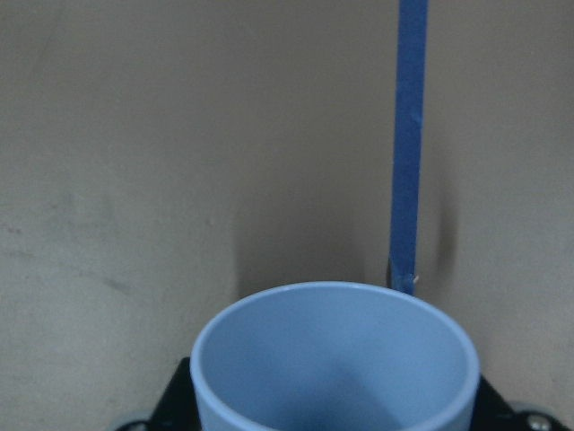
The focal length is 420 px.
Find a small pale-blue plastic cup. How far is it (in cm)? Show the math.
Position in the image: (321, 355)
Endpoints: (192, 356), (476, 356)
Size in the image = 476 - 192 = 284 px
Real size ≈ 9.5 cm
Depth = focal length · real size / size in the image = 420 · 9.5 / 284 = 14.0 cm
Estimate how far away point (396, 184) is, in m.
0.151
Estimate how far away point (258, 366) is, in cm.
13.7
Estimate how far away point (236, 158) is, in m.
0.148
